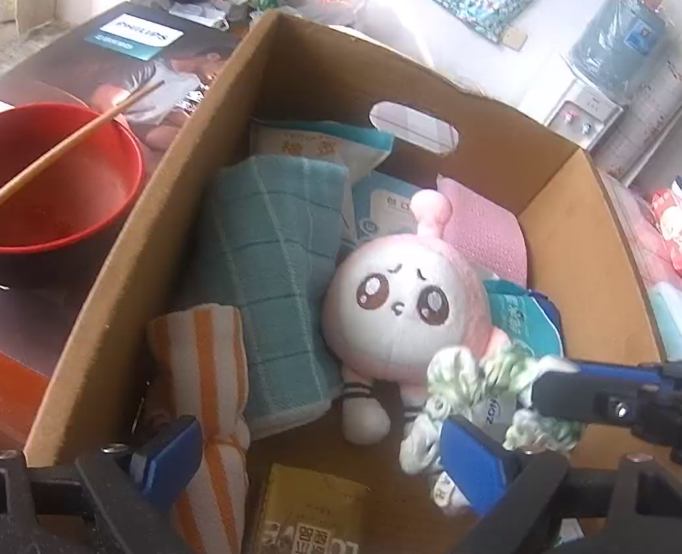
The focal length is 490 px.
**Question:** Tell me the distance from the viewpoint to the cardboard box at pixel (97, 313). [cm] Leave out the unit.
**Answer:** 14

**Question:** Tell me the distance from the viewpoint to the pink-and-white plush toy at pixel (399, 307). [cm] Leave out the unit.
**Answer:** 25

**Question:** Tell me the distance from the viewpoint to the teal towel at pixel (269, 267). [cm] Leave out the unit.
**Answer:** 24

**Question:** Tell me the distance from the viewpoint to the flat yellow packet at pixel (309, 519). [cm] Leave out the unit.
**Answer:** 21

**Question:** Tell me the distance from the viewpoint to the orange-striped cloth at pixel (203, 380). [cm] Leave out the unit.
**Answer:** 19

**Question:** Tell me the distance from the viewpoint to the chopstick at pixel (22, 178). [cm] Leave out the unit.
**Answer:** 25

